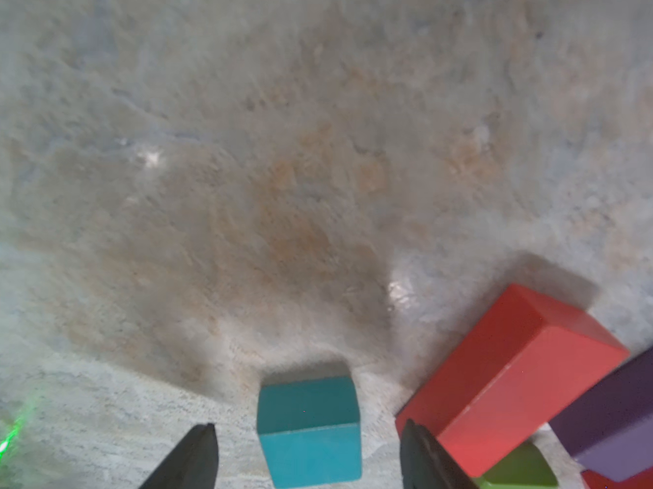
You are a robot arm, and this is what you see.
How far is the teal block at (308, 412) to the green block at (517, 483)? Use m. 0.082
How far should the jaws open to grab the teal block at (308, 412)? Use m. 0.027
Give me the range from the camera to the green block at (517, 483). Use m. 0.113
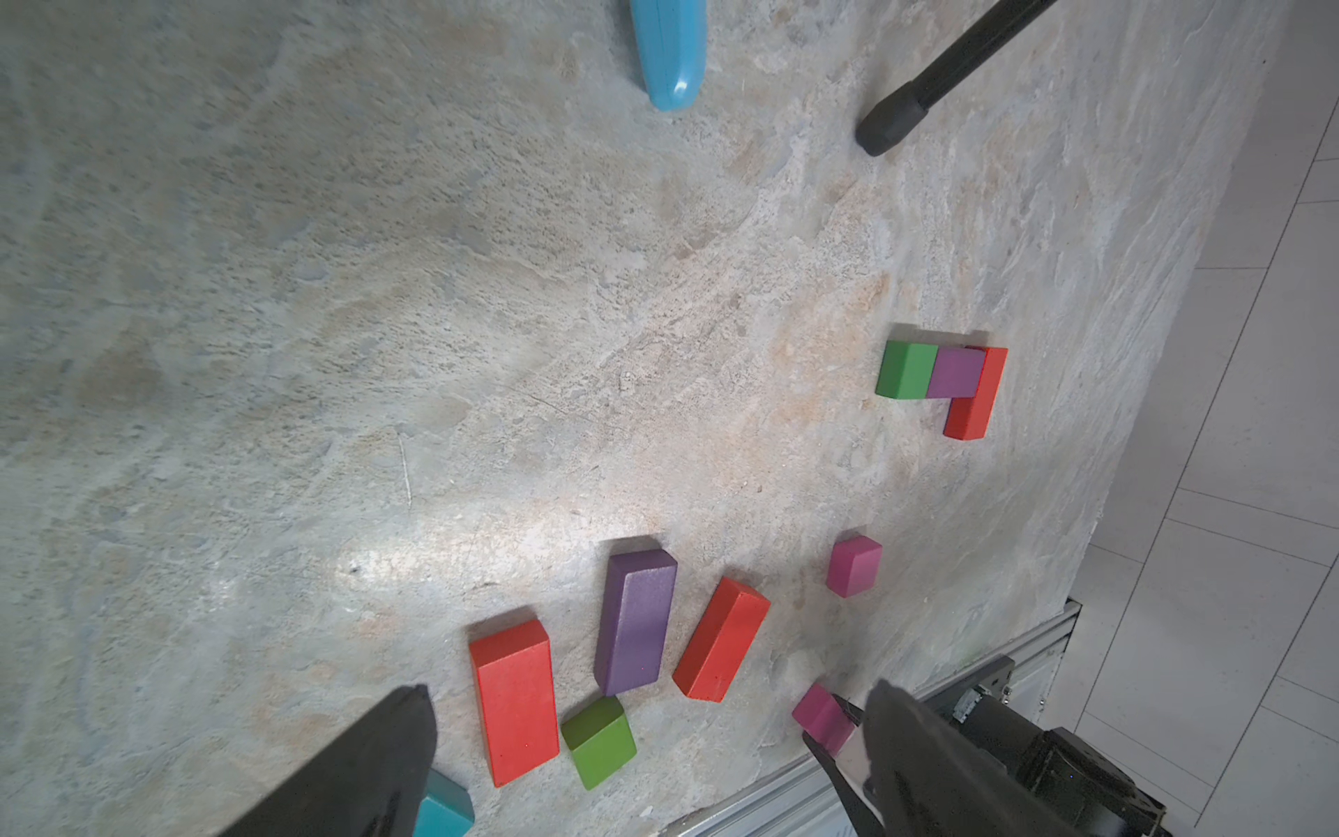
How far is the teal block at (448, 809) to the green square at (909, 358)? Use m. 0.295
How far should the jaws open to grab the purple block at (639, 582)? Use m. 0.031
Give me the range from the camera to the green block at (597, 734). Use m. 0.214
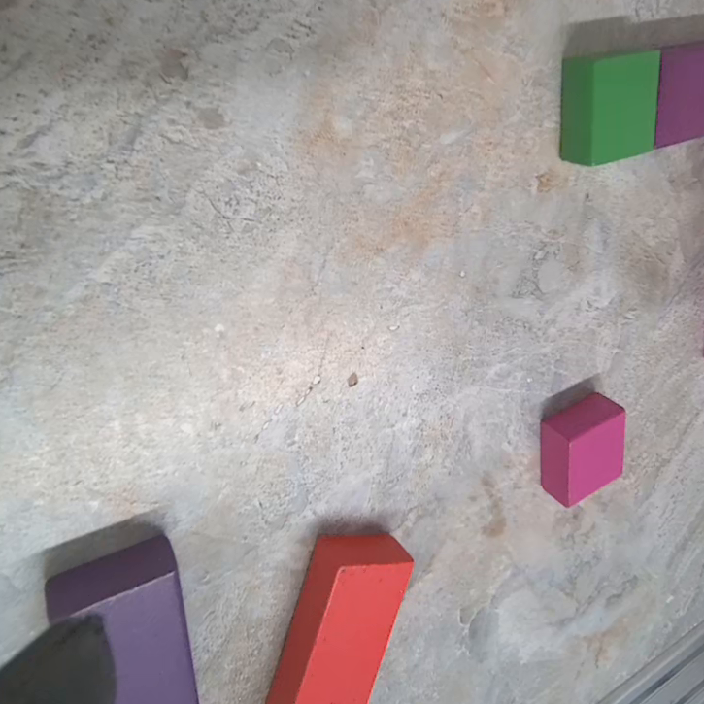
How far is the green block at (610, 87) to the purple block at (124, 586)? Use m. 0.181
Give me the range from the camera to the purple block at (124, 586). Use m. 0.156
